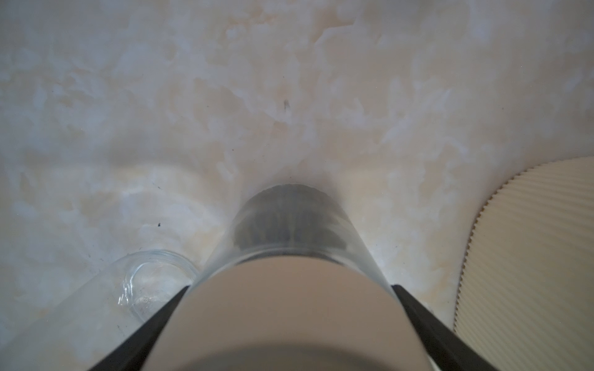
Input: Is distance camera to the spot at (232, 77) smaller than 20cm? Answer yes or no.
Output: yes
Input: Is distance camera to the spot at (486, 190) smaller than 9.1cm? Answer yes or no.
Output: no
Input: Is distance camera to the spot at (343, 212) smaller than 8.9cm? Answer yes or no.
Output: no
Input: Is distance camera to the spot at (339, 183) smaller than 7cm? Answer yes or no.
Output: no
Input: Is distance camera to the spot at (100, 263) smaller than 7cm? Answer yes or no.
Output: no
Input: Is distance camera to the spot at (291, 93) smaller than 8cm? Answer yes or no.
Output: no
